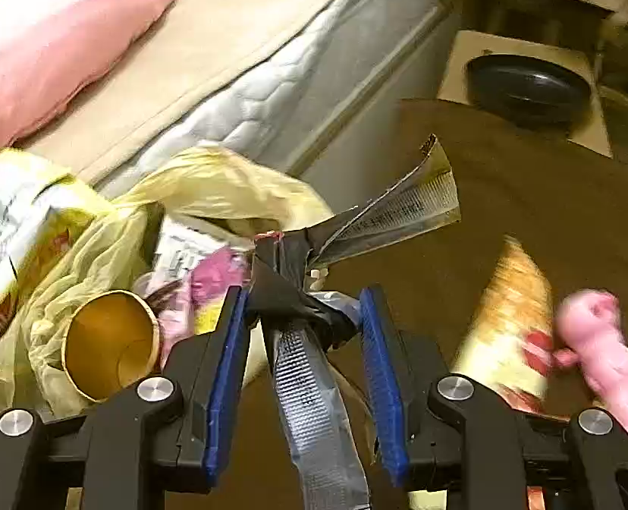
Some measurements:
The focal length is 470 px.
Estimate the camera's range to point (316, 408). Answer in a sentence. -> The range from the camera to point (316, 408) is 10.4 centimetres.
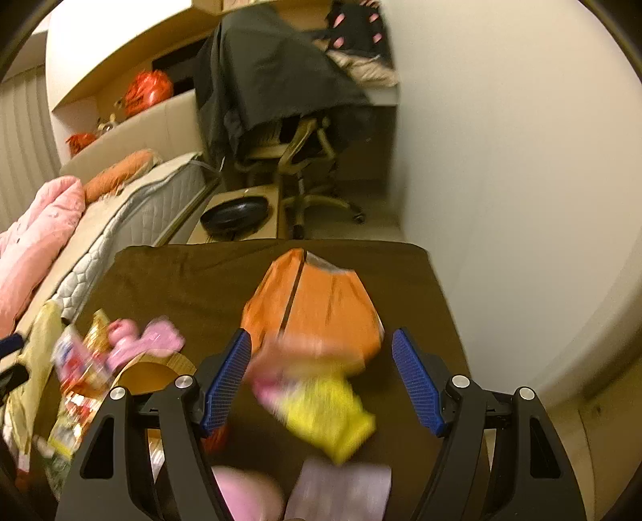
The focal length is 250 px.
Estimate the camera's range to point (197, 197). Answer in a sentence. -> The range from the camera to point (197, 197) is 100.6 centimetres.
